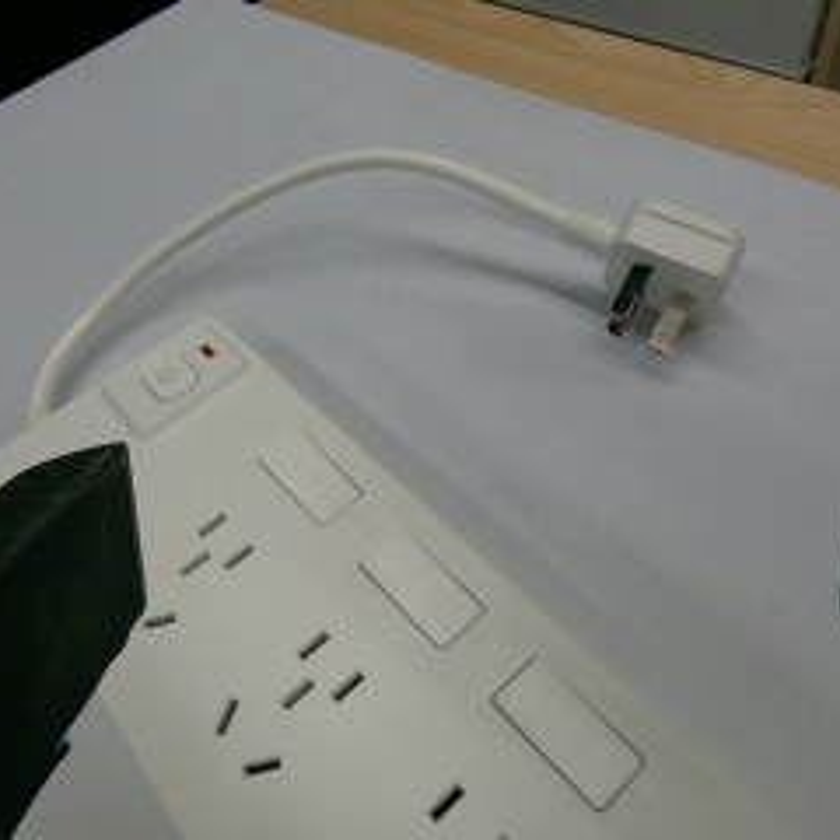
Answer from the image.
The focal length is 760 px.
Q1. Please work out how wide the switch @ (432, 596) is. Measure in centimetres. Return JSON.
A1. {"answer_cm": 1.3}

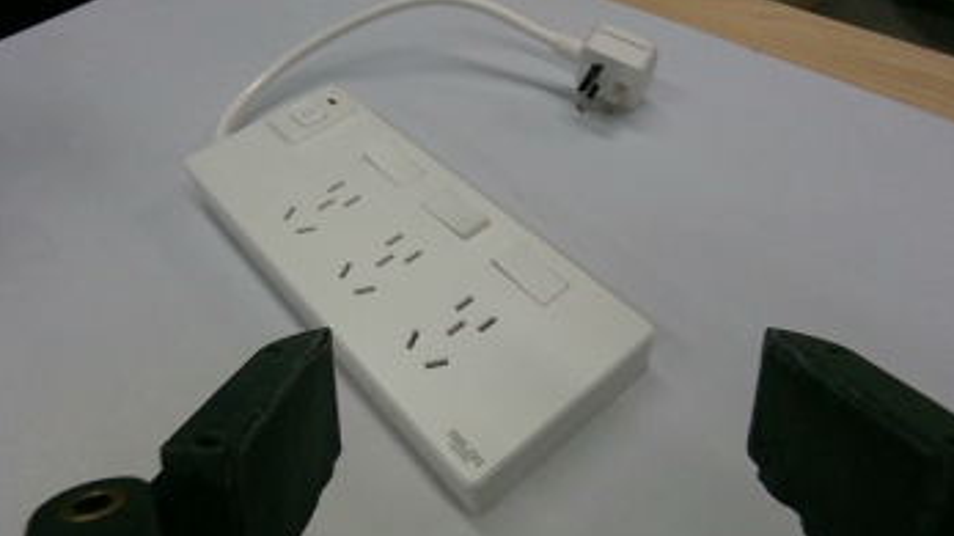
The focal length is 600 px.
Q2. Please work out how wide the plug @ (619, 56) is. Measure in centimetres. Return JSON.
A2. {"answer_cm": 3.6}

